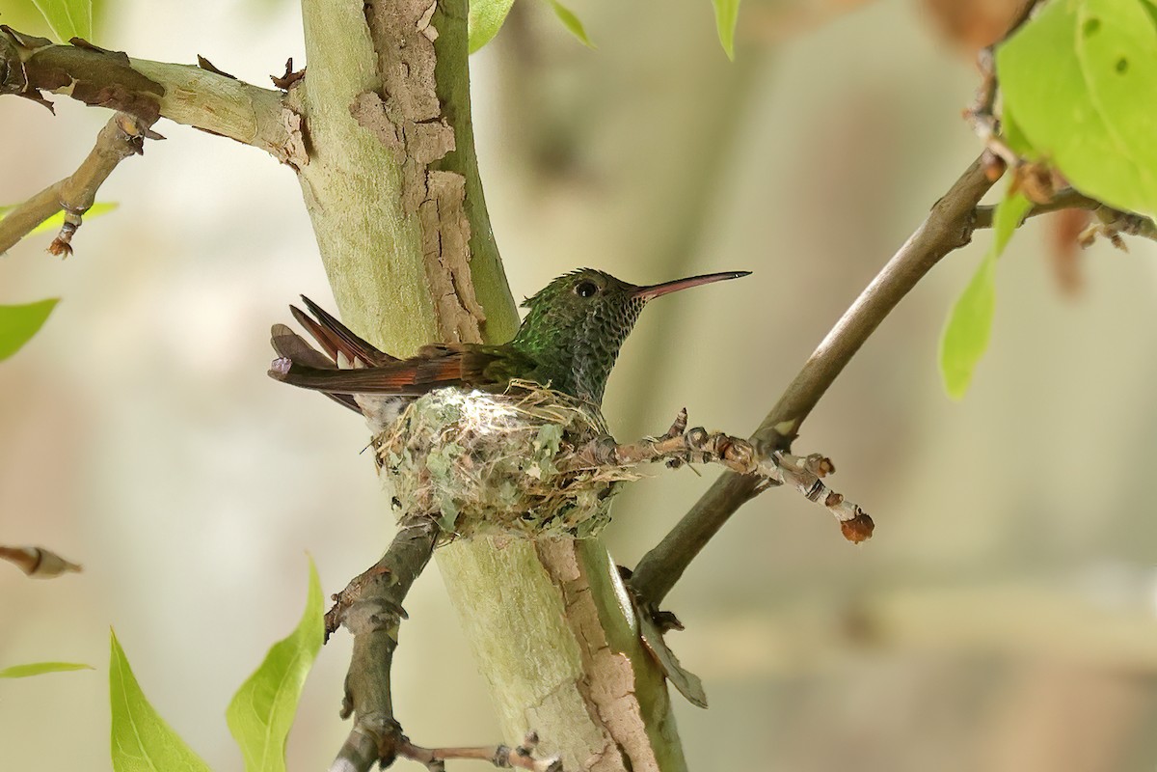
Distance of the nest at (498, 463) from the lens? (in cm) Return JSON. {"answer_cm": 20.6}
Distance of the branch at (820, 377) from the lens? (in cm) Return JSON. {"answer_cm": 21.0}
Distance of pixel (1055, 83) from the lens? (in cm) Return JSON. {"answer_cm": 12.2}
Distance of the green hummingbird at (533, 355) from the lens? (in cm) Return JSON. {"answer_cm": 24.5}
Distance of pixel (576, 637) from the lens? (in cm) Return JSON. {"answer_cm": 22.3}
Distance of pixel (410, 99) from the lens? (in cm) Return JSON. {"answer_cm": 20.6}
